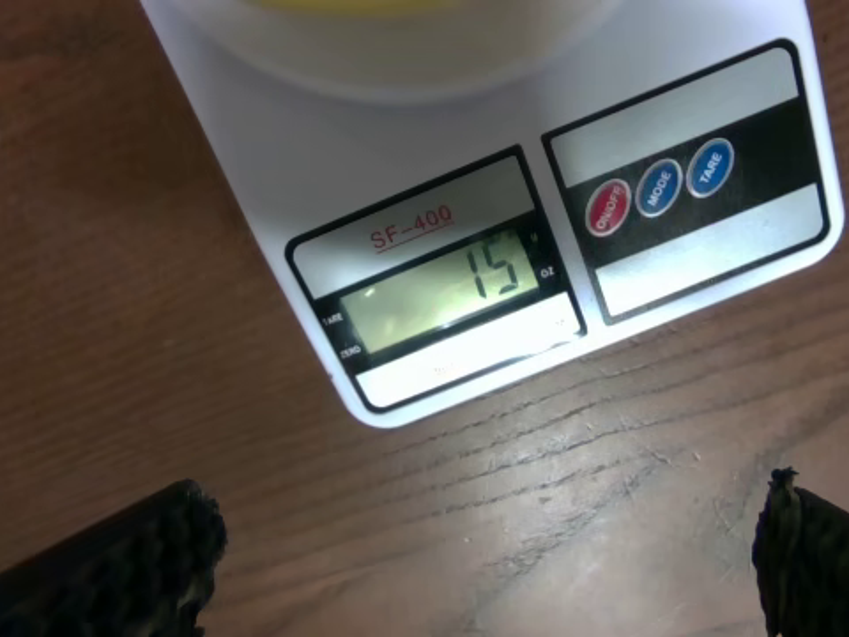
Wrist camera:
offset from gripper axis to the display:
0.3 centimeters to the left, then 1.4 centimeters up.
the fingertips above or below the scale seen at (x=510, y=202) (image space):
Below.
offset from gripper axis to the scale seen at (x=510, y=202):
0.5 centimeters to the right, then 3.3 centimeters up.
